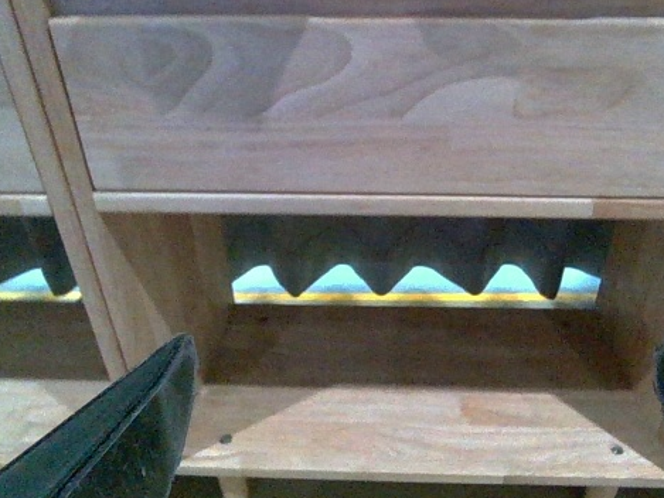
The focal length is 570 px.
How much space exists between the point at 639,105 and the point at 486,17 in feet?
0.420

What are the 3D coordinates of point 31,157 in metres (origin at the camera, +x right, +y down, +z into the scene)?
(-0.235, -0.072, 0.457)

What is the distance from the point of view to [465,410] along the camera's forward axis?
0.698m

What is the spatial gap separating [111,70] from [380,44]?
193 millimetres

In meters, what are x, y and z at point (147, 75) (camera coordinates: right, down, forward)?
(-0.131, -0.124, 0.408)

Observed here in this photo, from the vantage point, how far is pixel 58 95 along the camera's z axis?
424 mm

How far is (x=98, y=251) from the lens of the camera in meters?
0.503

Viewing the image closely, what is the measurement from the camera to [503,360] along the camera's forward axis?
0.765m

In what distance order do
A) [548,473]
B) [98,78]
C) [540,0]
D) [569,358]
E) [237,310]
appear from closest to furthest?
[540,0] → [98,78] → [548,473] → [569,358] → [237,310]

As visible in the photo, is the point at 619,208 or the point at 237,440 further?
the point at 237,440

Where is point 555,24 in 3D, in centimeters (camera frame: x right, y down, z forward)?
(14.8, -14.9, 35.6)

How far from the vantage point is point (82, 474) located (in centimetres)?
7.2

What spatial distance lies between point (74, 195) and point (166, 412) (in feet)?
1.409

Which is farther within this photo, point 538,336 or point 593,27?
point 538,336

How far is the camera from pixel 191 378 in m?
0.104

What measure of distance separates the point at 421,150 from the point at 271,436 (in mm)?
426

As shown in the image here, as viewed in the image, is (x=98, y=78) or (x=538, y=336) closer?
(x=98, y=78)

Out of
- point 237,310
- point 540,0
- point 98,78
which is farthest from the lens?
point 237,310

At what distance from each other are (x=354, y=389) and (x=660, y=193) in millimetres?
453

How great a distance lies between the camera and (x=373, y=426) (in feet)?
2.264

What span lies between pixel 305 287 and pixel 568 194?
17.61 inches

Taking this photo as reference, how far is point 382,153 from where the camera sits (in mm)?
420

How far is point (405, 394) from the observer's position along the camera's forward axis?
0.729 metres
